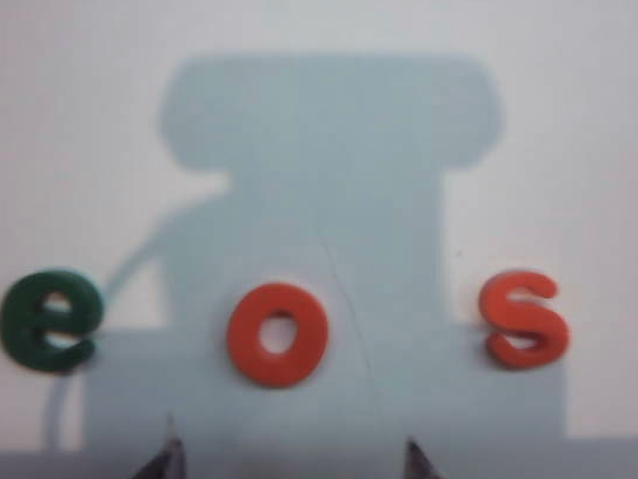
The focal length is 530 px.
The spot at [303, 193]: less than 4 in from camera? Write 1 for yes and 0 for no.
0
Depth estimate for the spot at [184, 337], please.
Maybe 13.5 cm.
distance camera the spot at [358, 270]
Somewhere near 13.6 cm.
